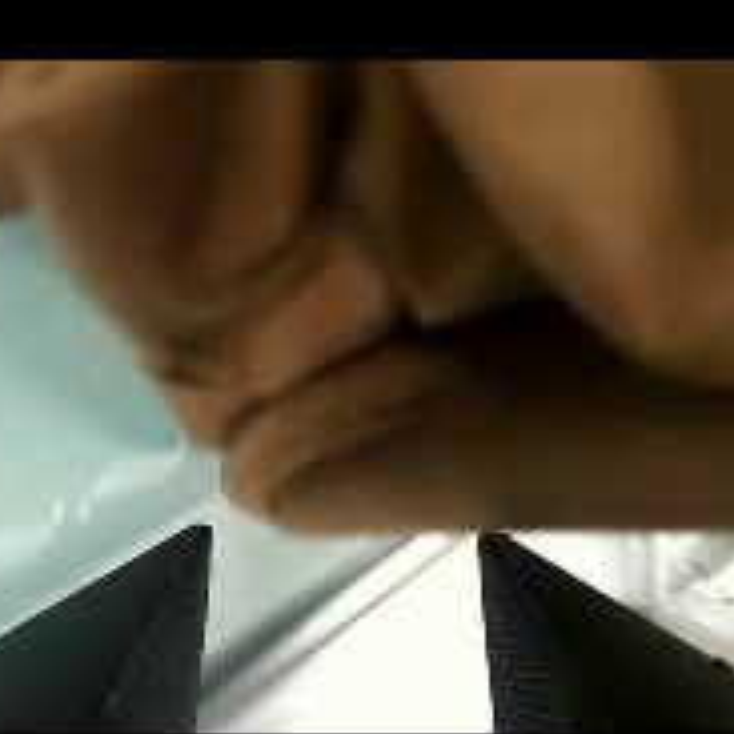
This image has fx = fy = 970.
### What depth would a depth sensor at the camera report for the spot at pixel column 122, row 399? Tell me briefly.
0.222 meters or so.

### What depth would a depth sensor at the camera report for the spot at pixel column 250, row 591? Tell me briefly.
0.269 meters or so.

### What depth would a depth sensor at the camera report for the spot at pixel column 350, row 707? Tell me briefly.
0.314 meters or so.

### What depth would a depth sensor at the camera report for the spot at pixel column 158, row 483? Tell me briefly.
0.236 meters or so.

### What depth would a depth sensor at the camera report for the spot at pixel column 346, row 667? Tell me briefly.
0.306 meters or so.

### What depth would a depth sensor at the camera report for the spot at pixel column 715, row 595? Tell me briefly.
0.475 meters or so.

